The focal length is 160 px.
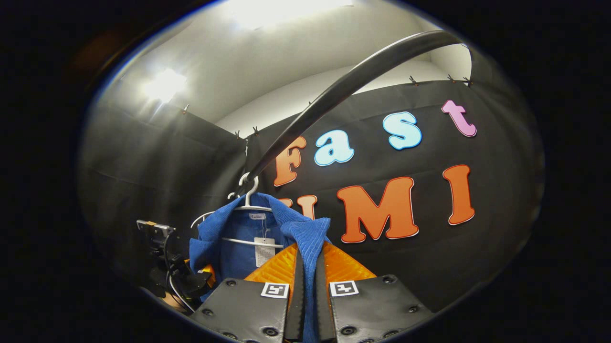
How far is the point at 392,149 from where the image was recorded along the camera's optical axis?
0.621 meters

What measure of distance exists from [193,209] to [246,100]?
204.5 centimetres

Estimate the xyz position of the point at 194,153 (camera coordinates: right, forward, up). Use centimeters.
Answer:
(-77.2, 84.5, 16.9)

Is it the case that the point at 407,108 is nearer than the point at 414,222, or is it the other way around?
the point at 414,222

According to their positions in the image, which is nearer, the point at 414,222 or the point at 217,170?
the point at 414,222

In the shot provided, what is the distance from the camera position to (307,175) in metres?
0.834

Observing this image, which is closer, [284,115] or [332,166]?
[332,166]

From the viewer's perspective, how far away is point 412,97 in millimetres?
612

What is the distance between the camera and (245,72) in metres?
1.463

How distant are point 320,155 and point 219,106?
2.280m

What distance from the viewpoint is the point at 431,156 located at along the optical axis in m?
0.508

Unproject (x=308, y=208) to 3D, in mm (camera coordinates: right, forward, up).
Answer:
(10, 776, -198)

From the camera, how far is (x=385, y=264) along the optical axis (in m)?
0.506

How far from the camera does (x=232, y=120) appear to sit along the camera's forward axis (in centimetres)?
214.9

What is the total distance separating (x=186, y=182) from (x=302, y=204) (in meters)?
0.764

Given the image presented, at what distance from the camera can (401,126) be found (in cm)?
61.8

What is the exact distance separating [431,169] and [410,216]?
0.802 feet

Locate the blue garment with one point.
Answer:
(267,233)
